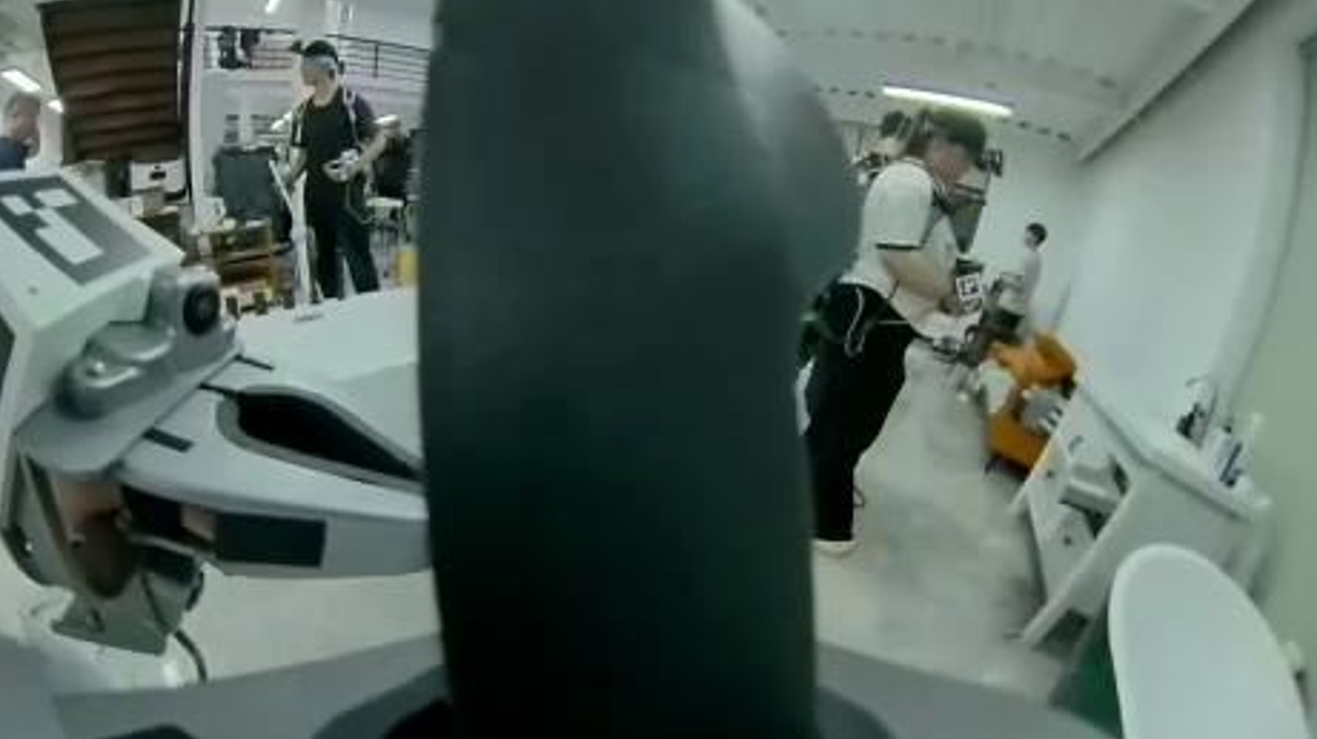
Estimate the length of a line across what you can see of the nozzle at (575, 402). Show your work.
True size ≈ 5.6 cm
Edge pixels: (421, 394), (795, 414)
Size in the image = √((795 − 421)² + (414 − 394)²) = 375 px
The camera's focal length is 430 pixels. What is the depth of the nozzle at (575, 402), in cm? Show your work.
Depth = focal length × true size / size in the image = 430 × 5.6 / 375 = 6.4 cm
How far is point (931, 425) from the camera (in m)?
2.583
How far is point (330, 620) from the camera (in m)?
0.971
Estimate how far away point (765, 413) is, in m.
0.061
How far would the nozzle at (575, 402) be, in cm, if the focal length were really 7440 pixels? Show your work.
Depth = focal length × true size / size in the image = 7440 × 5.6 / 375 = 111.1 cm
